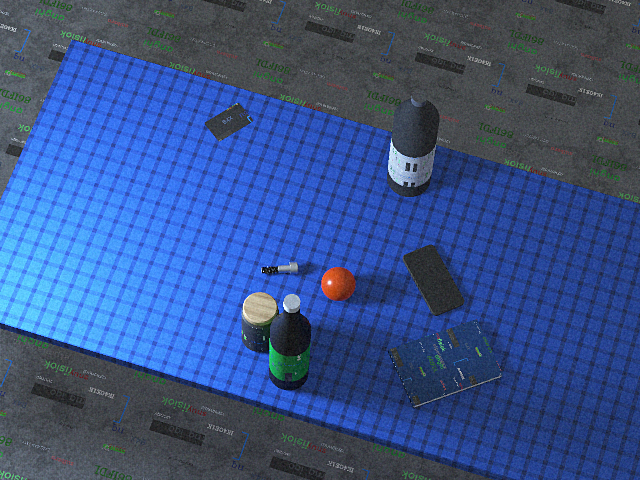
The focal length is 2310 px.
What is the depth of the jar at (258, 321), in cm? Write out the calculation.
Actual span ≈ 5.7 cm
Endpoints: (241, 317), (270, 325)
Apparent span = √((270 - 241)² + (325 - 317)²) = 30 px
Depth = focal length × actual span / apparent span = 2310 × 5.7 / 30 = 438.9 cm
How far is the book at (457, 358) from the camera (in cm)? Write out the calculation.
Actual span ≈ 18.6 cm
Endpoints: (400, 379), (490, 347)
Apparent span = √((490 - 400)² + (379 - 347)²) = 96 px
Depth = focal length × actual span / apparent span = 2310 × 18.6 / 96 = 447.6 cm
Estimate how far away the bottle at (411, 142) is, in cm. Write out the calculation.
Actual span ≈ 8.5 cm
Endpoints: (391, 139), (435, 146)
Apparent span = √((435 - 391)² + (146 - 139)²) = 45 px
Depth = focal length × actual span / apparent span = 2310 × 8.5 / 45 = 436.3 cm
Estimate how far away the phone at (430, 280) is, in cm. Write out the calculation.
Actual span ≈ 7.1 cm
Endpoints: (418, 288), (448, 271)
Apparent span = √((448 - 418)² + (288 - 271)²) = 34 px
Depth = focal length × actual span / apparent span = 2310 × 7.1 / 34 = 482.4 cm
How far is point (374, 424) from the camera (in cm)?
437.5
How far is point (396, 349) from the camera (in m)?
4.438
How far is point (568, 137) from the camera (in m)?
5.602
